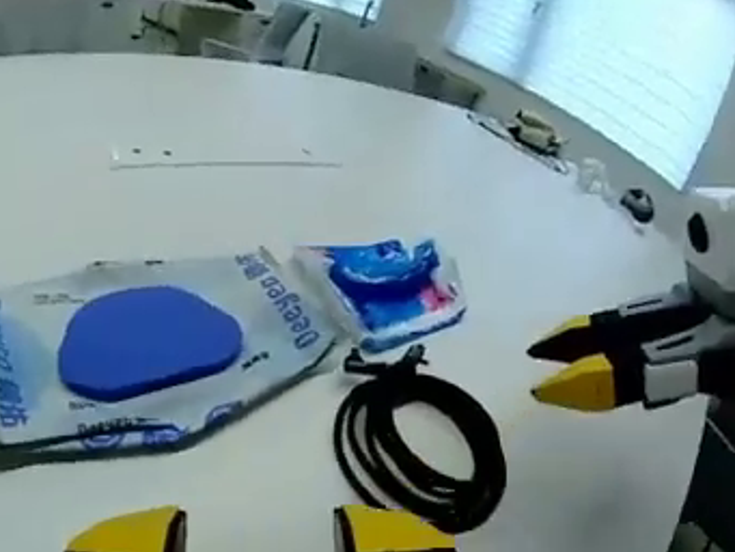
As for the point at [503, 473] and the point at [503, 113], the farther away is the point at [503, 113].
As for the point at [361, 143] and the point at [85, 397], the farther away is the point at [361, 143].
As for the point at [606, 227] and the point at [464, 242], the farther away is the point at [606, 227].
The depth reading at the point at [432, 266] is 392 mm.
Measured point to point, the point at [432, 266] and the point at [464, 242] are 162 mm apart.
